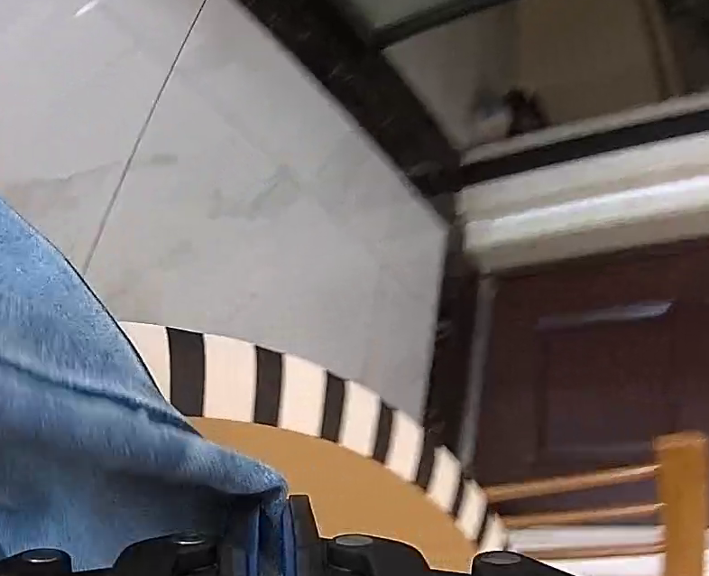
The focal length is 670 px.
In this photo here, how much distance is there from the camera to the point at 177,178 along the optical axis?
4.297 ft

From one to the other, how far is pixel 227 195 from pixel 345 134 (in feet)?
1.741

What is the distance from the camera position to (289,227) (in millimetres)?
1582

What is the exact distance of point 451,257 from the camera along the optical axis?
7.390 feet

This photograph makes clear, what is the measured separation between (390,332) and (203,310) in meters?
0.698

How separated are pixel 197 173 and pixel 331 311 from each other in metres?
0.507

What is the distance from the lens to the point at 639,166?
1.932 metres

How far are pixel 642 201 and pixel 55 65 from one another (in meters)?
1.675

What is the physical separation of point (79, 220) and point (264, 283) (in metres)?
0.483

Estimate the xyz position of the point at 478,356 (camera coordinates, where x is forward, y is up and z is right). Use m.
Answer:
(2.213, -0.224, 0.420)

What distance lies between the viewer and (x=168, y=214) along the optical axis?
127.4 cm

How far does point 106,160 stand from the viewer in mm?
1168

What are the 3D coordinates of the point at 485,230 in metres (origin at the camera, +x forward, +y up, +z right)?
(2.247, 0.199, 0.450)

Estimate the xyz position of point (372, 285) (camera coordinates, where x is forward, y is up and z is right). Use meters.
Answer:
(1.826, 0.006, 0.048)

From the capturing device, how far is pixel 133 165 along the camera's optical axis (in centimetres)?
122.2

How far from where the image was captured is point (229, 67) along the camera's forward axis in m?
1.495

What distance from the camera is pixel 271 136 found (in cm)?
158.4

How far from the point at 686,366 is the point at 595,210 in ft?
1.834
